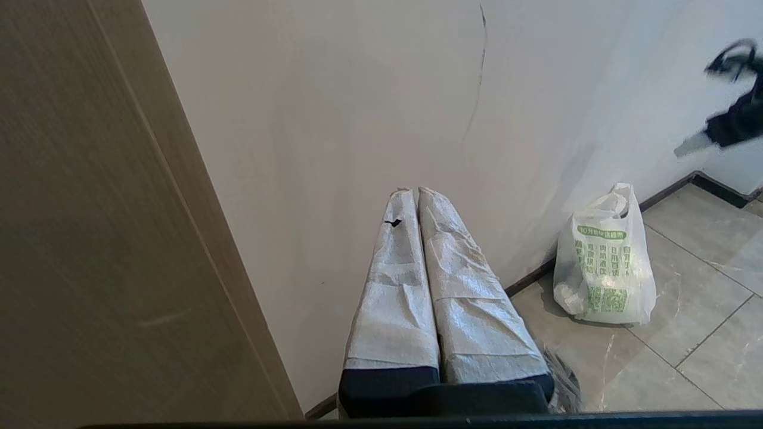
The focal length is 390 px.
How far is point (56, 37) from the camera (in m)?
0.133
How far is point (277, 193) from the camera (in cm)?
43.6
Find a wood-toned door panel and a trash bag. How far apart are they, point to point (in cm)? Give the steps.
Wood-toned door panel: pixel (89, 239), depth ≈ 17.8 cm
Trash bag: pixel (605, 261), depth ≈ 97.1 cm
Difference in the image plane ≈ 69.8 cm
Depth difference = 97.1 - 17.8 = 79.3 cm
Straight-line distance = sqrt(difference in the image plane^2 + depth difference^2) = sqrt(69.8^2 + 79.3^2) = 105.6 cm
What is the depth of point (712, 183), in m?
1.406
